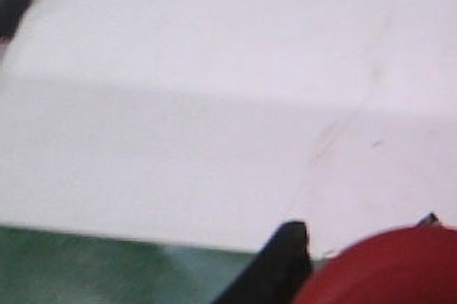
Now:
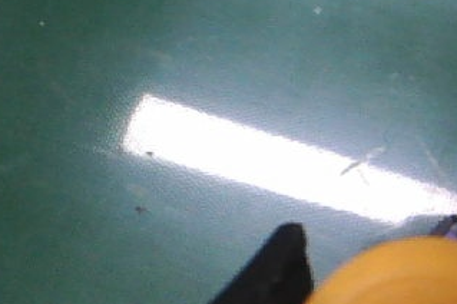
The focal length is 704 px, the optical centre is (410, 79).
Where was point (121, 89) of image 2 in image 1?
out of view
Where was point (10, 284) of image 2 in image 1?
out of view
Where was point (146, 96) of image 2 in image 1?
out of view
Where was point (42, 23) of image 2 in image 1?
out of view
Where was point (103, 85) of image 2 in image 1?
out of view
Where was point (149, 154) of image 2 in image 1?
out of view
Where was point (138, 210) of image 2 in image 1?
out of view
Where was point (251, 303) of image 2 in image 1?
on the gripper
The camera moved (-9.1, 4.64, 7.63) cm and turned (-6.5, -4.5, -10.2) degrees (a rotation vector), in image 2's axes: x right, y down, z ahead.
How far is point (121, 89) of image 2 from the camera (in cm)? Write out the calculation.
Same point in image 1: out of view, so can't triangulate
Estimated depth ≈ 17.7 cm
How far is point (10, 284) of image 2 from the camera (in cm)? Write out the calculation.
Same point in image 1: out of view, so can't triangulate
Estimated depth ≈ 16.8 cm
